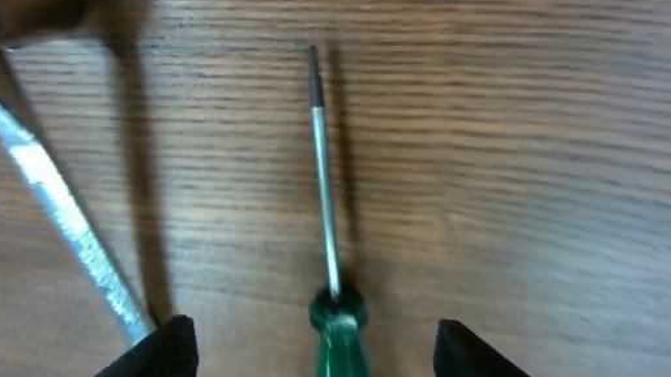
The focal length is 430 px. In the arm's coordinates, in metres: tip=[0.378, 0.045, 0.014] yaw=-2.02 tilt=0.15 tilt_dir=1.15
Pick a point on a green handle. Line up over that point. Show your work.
Green handle: pixel (338, 354)
Where the gripper would land: (326, 275)
Gap right in the image ~ 0.005 m
Gap up in the image ~ -0.021 m
Image right, in the arm's axes = (cos(yaw), sin(yaw)) = (cos(-2.02), sin(-2.02)) = (-0.434, -0.901)
Image up, in the arm's axes = (-sin(yaw), cos(yaw)) = (0.901, -0.434)
Move = gap right * image right + gap up * image up = 0.005 * (-0.434, -0.901) + (-0.021) * (0.901, -0.434) = (-0.021, 0.005) m
Goal = tip + move = (0.378, 0.045) + (-0.021, 0.005) = (0.357, 0.050) m
Distance to move = sqrt((-0.021)**2 + 0.005**2) = 0.022 m
Already lined up (within 0.02 m)? 0.022 >= 0.02, so no
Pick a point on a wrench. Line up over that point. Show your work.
Wrench: pixel (45, 184)
Where the gripper would land: (326, 275)
Gap right in the image ~ -0.065 m
Gap up in the image ~ 0.030 m
Image right, in the arm's axes = (cos(yaw), sin(yaw)) = (cos(-2.02), sin(-2.02)) = (-0.434, -0.901)
Image up, in the arm's axes = (-sin(yaw), cos(yaw)) = (0.901, -0.434)
Move = gap right * image right + gap up * image up = -0.065 * (-0.434, -0.901) + 0.030 * (0.901, -0.434) = (0.055, 0.046) m
Goal = tip + move = (0.378, 0.045) + (0.055, 0.046) = (0.433, 0.091) m
Distance to move = sqrt(0.055**2 + 0.046**2) = 0.072 m
Already lined up (within 0.02 m)? 0.072 >= 0.02, so no
